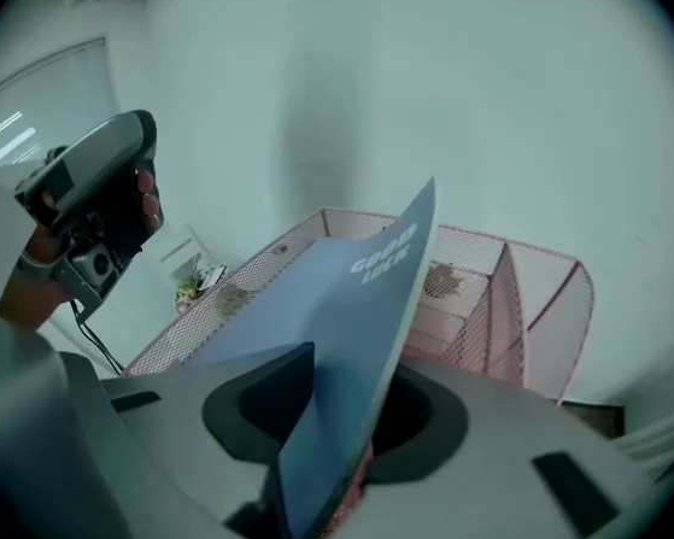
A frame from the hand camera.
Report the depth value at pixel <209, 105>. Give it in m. 0.445 m
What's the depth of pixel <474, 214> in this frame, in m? 0.342 m
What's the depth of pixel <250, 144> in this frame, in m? 0.488 m
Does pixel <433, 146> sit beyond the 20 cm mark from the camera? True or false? True
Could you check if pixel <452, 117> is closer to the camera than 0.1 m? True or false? False
